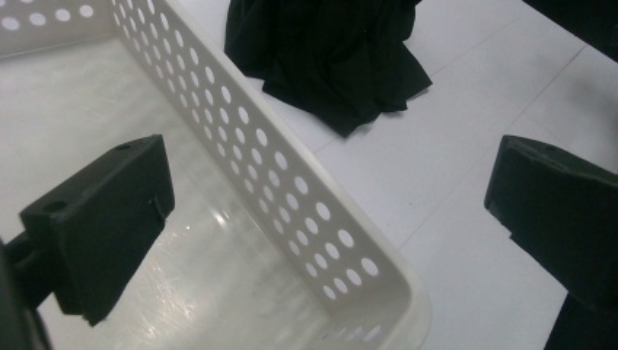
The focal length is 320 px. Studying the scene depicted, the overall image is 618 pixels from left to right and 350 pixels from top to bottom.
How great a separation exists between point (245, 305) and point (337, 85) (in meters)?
0.165

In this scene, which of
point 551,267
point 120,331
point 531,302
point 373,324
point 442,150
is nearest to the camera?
point 551,267

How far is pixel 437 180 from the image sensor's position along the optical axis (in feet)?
0.847

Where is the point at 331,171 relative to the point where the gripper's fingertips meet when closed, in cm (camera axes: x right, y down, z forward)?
(1.2, 0.2, 12.9)

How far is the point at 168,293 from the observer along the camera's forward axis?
0.167 meters

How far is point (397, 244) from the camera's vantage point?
218mm

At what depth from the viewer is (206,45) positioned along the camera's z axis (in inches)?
5.91

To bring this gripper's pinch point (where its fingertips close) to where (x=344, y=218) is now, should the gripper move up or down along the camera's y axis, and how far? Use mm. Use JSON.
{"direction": "down", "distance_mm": 22}

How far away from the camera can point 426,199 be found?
245 millimetres

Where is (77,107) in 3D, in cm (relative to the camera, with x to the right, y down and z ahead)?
(-15.4, -4.5, 20.8)

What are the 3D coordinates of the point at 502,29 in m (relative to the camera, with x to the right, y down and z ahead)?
(0.258, -0.195, 0.420)

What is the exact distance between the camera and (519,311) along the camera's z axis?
21.7 centimetres

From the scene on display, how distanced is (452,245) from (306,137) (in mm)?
134

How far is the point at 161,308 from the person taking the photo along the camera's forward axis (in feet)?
0.534

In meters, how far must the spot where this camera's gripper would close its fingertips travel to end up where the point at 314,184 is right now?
0.027

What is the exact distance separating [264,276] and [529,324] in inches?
7.25

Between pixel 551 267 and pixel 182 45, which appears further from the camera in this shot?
pixel 182 45

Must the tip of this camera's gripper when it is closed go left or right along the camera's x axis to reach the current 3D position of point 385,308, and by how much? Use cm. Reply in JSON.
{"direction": "right", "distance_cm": 2.6}

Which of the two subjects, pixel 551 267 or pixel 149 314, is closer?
pixel 551 267

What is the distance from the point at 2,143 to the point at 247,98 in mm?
159

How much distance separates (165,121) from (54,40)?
0.334 ft

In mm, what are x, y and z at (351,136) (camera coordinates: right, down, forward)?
(35, -32, 259)

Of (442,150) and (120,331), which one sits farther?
(442,150)

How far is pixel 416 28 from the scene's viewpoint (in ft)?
1.207

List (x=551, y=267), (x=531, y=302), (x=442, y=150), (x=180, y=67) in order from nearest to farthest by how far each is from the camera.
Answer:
(x=551, y=267) → (x=180, y=67) → (x=531, y=302) → (x=442, y=150)

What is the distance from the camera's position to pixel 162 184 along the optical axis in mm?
84

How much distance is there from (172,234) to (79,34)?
172mm
